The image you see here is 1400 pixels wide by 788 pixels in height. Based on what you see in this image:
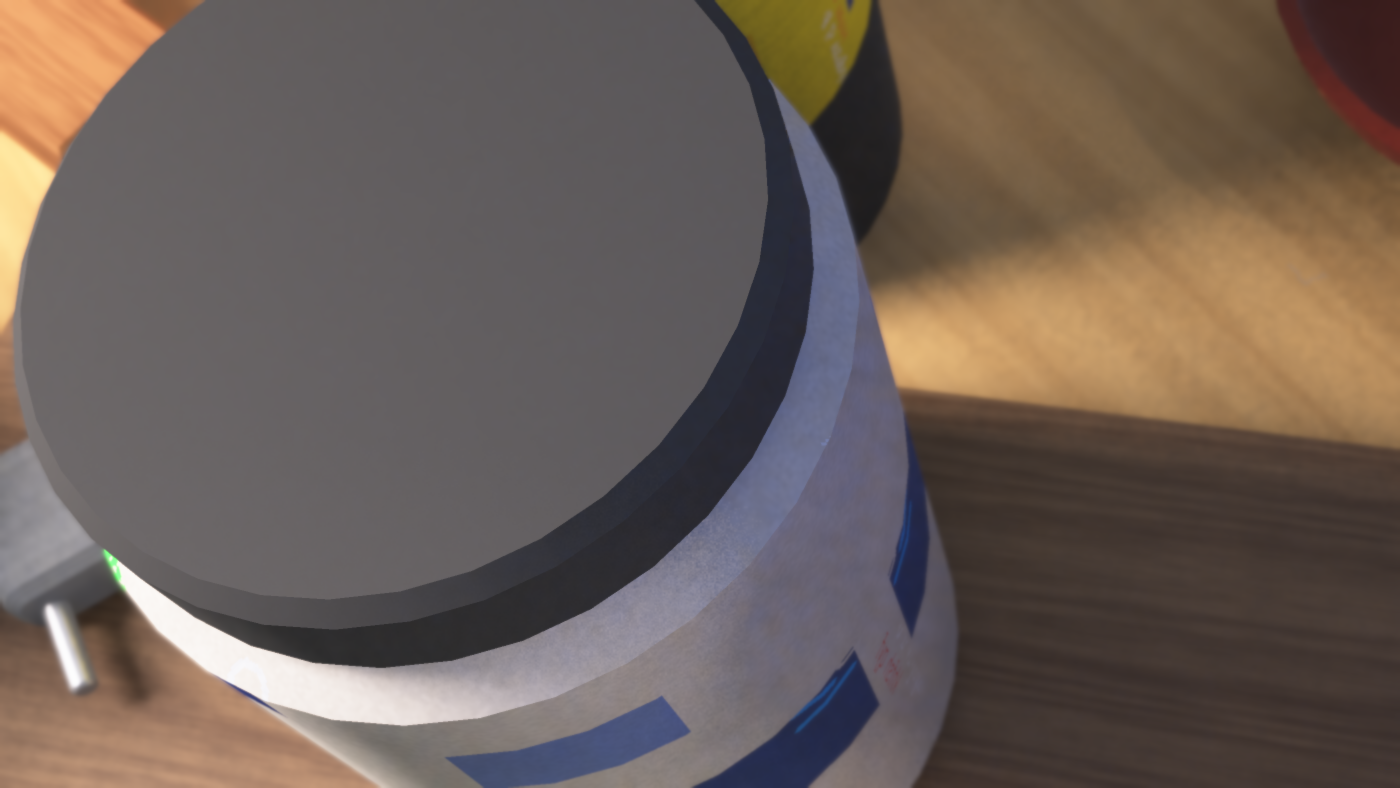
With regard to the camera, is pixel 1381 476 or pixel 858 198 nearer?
pixel 1381 476

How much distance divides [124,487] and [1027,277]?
0.568ft

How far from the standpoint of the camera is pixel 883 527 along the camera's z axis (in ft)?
0.681

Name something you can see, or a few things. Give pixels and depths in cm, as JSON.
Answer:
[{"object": "jar", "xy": [492, 397], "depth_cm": 16.5}]

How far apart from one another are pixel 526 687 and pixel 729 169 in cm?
5.1

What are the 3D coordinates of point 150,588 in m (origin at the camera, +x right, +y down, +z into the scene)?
(-0.054, 0.019, 0.185)

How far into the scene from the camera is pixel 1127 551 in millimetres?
280

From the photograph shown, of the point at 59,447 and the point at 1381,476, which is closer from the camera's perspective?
the point at 59,447

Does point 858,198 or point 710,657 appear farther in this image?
point 858,198

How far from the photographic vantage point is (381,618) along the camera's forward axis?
0.524 feet

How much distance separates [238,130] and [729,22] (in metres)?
0.049

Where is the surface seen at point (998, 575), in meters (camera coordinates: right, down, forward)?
(0.045, 0.027, 0.282)

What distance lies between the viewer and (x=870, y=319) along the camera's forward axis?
19.4 centimetres

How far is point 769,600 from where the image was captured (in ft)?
0.602

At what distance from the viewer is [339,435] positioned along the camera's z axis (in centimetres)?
16.7

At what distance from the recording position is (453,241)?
173mm

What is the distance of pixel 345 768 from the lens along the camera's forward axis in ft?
0.957

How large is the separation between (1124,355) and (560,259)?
14.8 centimetres
